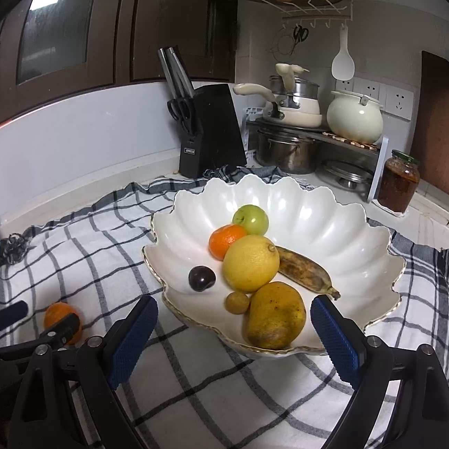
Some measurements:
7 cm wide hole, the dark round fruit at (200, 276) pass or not Yes.
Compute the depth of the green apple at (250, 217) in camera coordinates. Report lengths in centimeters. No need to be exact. Somewhere near 27 cm.
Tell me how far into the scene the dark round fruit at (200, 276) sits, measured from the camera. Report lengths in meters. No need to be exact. Depth: 0.21 m.
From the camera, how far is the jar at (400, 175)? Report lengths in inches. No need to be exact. Roughly 14 in.
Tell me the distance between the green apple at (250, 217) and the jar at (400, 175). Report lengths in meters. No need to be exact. approx 0.39 m
